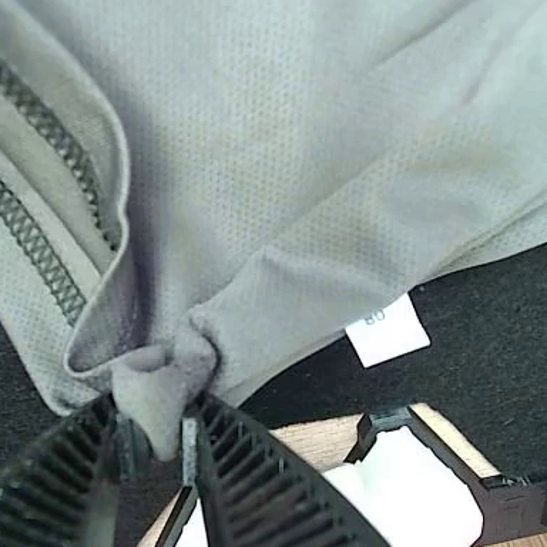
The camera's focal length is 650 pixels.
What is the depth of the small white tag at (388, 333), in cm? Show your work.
True span ~ 1.9 cm
Opposite edges: (354, 351), (418, 319)
Span in the image = sqrt((418 - 354)**2 + (351 - 319)**2) = 72 px
Distance = focal length * true span / span in the image = 650 * 1.9 / 72 = 17.2 cm
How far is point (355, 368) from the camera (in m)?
0.183
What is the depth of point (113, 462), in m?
0.114
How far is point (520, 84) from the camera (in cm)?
13.6
